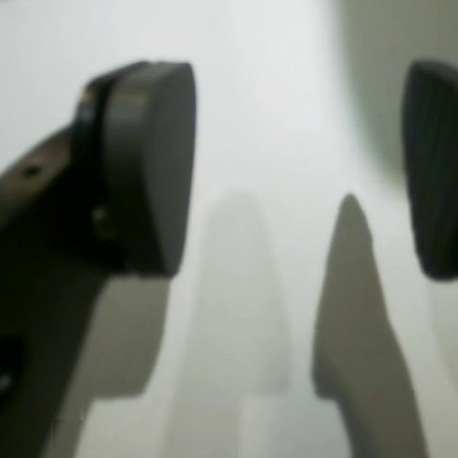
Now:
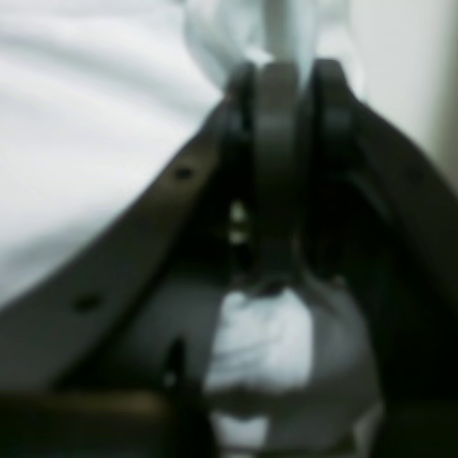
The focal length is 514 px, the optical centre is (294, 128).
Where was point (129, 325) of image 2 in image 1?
on the gripper
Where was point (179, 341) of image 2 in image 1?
on the gripper
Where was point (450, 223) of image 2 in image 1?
on the gripper
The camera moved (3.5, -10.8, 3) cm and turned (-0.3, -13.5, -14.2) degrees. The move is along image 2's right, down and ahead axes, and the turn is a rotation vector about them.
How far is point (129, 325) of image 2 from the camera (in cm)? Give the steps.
Same point in image 1: it moves with the camera, so can't triangulate
Depth ≈ 5.8 cm
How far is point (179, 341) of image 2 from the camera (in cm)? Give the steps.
Same point in image 1: it moves with the camera, so can't triangulate
Depth ≈ 7.4 cm
